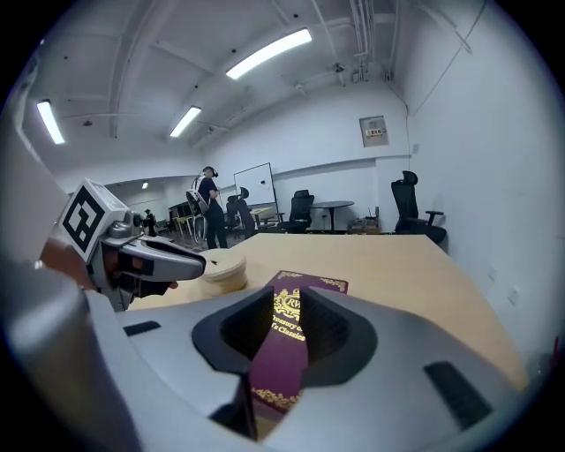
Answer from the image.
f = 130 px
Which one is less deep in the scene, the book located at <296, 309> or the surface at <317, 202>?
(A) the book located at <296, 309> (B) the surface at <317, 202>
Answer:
A
